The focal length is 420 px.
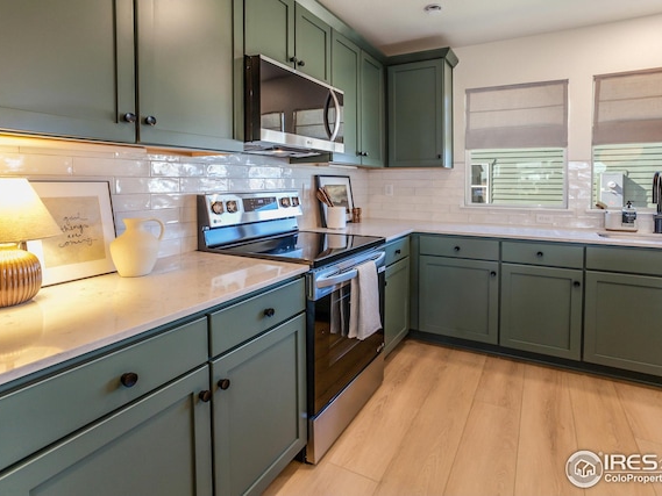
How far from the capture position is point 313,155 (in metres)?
2.67

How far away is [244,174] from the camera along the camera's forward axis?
2.38 m

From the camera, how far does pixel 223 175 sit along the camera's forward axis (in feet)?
7.33

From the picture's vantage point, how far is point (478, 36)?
10.3ft

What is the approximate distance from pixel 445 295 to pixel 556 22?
206cm

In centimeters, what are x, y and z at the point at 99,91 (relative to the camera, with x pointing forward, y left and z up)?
(130, 71, 48)

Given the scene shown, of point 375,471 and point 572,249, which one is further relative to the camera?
point 572,249

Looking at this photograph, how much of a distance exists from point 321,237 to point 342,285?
0.55 m

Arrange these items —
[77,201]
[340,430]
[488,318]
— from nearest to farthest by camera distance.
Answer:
[77,201] → [340,430] → [488,318]

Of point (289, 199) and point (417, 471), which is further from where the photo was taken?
point (289, 199)

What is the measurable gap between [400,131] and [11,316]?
2918 millimetres

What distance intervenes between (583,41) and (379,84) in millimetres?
1474

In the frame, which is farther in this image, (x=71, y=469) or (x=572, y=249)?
(x=572, y=249)

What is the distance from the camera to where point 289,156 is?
8.64 feet

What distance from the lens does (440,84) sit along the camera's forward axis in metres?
3.22

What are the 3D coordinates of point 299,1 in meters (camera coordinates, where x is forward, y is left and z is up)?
(2.23, 0.17, 1.31)

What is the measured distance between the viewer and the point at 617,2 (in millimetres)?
2599

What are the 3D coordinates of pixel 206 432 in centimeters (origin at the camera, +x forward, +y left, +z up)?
(128, 38, -56)

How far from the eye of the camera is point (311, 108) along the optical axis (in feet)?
7.27

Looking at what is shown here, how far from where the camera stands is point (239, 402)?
55.3 inches

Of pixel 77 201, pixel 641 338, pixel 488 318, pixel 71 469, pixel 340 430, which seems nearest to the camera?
pixel 71 469

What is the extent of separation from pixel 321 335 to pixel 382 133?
6.87ft

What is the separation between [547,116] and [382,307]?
78.2 inches
